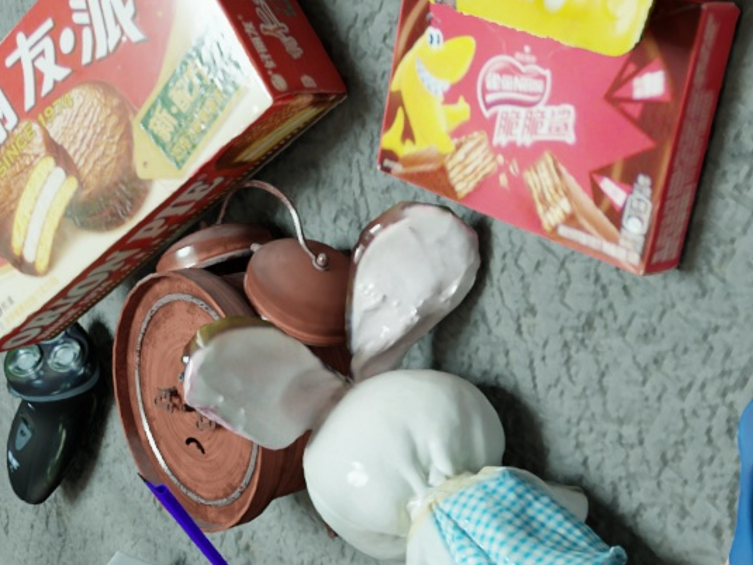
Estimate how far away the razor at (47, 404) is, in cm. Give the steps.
Edges: (39, 342), (44, 501)
Physical span across the line of sight ≈ 9.5 cm
Span in the image = √((44 - 39)² + (501 - 342)²) = 159 px
Focal length ≈ 1290 px
Distance = focal length · physical span / span in the image = 1290 · 9.5 / 159 = 77.1 cm
